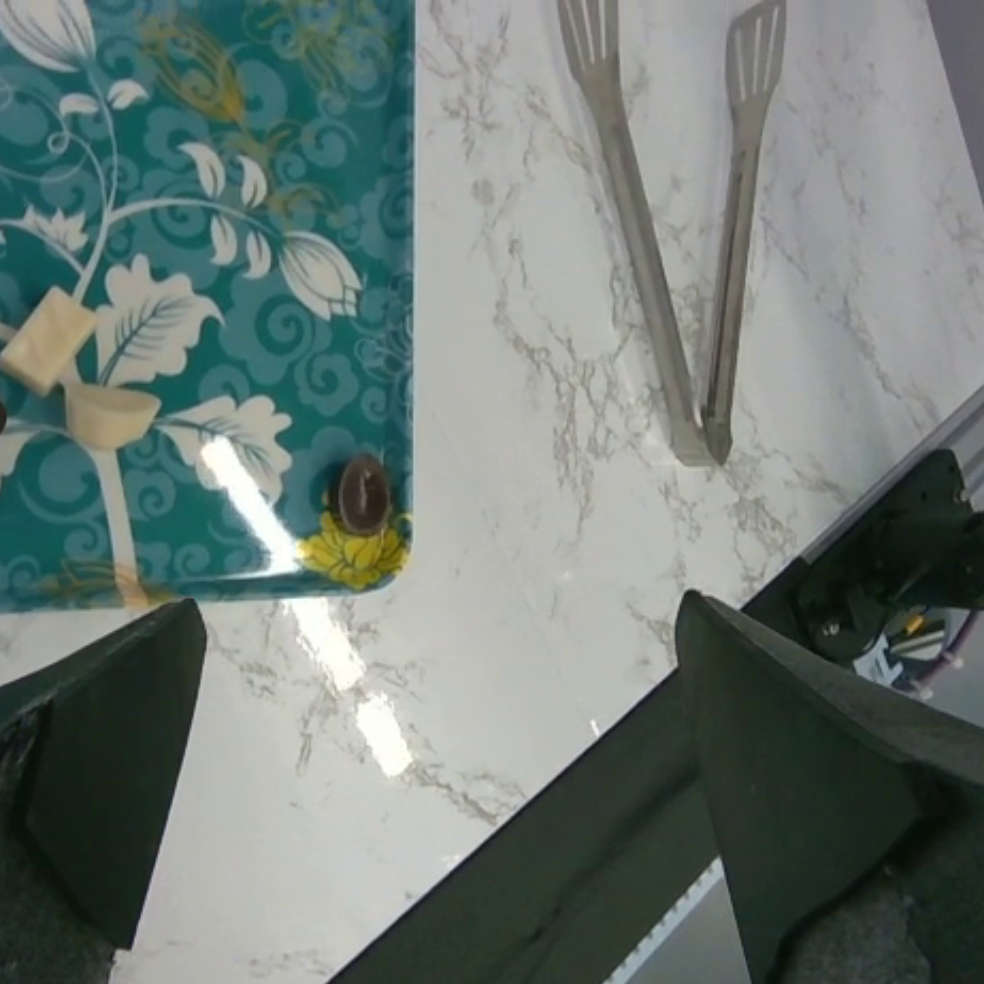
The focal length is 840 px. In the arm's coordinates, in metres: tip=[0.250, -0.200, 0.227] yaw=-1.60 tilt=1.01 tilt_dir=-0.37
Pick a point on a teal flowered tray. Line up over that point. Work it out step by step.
Teal flowered tray: pixel (188, 165)
Where the gripper would land: (190, 581)
Gap right in the image: about -0.005 m
Gap up in the image: about 0.168 m
Image right, in the arm's axes = (cos(yaw), sin(yaw)) = (cos(-1.60), sin(-1.60)) = (-0.029, -1.000)
Image up, in the arm's axes = (-sin(yaw), cos(yaw)) = (1.000, -0.029)
Move = gap right * image right + gap up * image up = -0.005 * (-0.029, -1.000) + 0.168 * (1.000, -0.029) = (0.168, 0.000) m
Target = tip + move = (0.250, -0.200) + (0.168, 0.000) = (0.418, -0.200) m
Length of the move = sqrt(0.168^2 + 0.000^2) = 0.168 m
Lined up already (within 0.02 m)? 0.168 >= 0.02, so no
